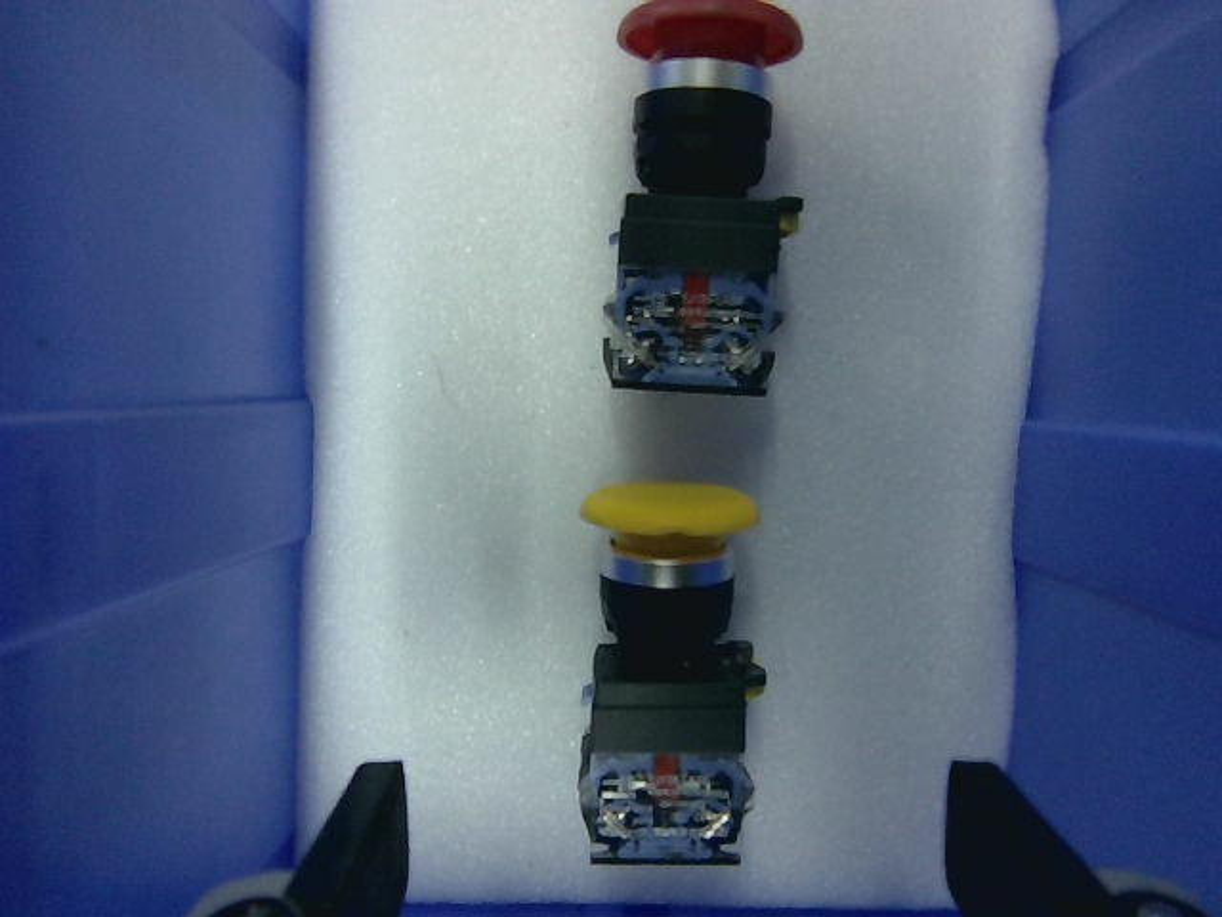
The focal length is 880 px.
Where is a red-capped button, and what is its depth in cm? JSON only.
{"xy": [728, 29], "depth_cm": 17.5}
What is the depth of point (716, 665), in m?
0.184
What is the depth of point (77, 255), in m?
0.140
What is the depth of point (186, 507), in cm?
16.9
